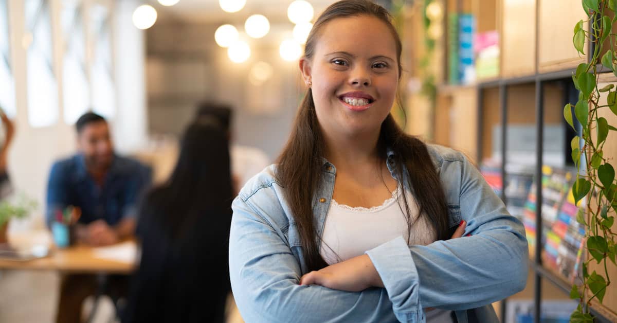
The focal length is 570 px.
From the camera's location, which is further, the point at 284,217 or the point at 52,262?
the point at 52,262

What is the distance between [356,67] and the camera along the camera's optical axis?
122cm

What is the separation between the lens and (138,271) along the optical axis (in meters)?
2.35

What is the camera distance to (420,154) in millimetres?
1330

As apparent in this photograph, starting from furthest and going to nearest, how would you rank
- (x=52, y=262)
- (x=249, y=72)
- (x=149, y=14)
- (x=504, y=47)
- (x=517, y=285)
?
(x=249, y=72)
(x=149, y=14)
(x=52, y=262)
(x=504, y=47)
(x=517, y=285)

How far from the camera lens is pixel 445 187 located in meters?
1.29

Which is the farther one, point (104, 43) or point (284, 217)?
point (104, 43)

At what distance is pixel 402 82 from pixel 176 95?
29.9ft

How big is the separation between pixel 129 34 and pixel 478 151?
7329 millimetres

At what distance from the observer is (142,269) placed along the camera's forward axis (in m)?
2.33

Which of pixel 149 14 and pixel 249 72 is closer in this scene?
pixel 149 14

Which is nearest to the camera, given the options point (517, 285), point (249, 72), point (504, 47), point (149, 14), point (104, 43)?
point (517, 285)

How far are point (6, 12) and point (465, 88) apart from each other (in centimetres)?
417

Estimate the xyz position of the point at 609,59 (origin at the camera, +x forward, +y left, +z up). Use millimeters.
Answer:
(1063, -560, 190)

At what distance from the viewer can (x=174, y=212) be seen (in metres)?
2.31

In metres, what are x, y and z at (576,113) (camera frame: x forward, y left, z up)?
(1.11, -0.52, 0.09)

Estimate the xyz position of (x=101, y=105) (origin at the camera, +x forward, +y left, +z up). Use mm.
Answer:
(8062, 2917, 793)

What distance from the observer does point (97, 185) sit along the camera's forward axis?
3.53 metres

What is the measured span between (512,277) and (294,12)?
441 cm

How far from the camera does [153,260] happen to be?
2309 mm

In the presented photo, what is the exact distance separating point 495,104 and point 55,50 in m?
5.08

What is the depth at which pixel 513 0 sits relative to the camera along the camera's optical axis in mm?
2186

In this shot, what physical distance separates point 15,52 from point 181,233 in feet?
12.2
